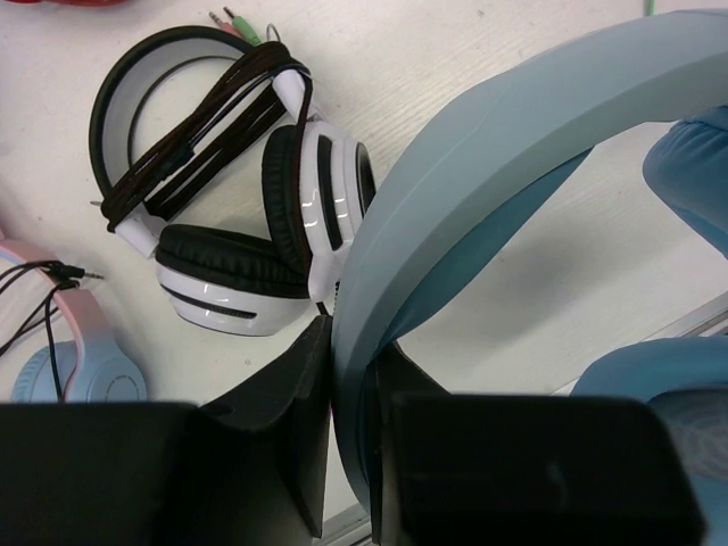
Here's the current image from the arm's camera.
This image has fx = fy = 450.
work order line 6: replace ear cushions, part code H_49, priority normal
[request] What is the distance between the camera and the padded headband at (478, 148) in cm?
[reply] About 8.5cm
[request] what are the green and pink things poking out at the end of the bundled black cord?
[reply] plugs
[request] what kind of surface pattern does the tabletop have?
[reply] it has a faint, light wood-grain pattern.
[request] The surface at (557, 367): more than 20cm from the lens or not? Answer yes or no.
[reply] Yes
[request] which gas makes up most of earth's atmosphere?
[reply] nitrogen
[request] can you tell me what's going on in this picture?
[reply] a dark gripper is over a pale surface with several headphones on it, including a big light blue one close to the camera.
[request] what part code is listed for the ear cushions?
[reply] the part code listed is H_49.
[request] Depth reading at the surface at (480, 181) in cm?
[reply] About 8.2cm
